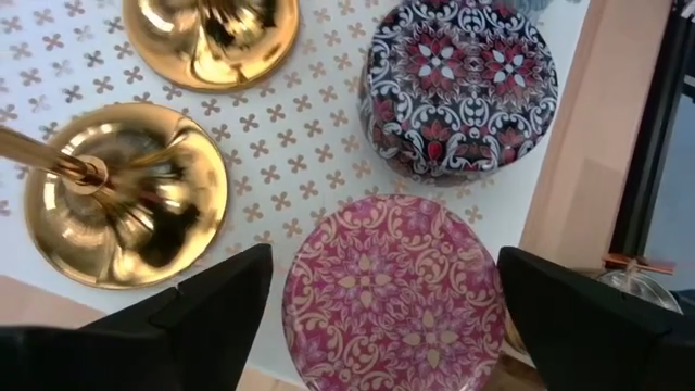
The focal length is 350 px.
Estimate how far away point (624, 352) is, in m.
0.062
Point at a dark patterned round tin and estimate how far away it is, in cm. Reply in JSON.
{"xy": [462, 88], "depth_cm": 10.4}
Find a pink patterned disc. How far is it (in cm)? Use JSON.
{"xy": [396, 288], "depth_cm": 9.3}
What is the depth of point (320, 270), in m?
0.093
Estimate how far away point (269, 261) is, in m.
0.106
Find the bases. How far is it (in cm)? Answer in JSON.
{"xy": [124, 206], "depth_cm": 11.5}
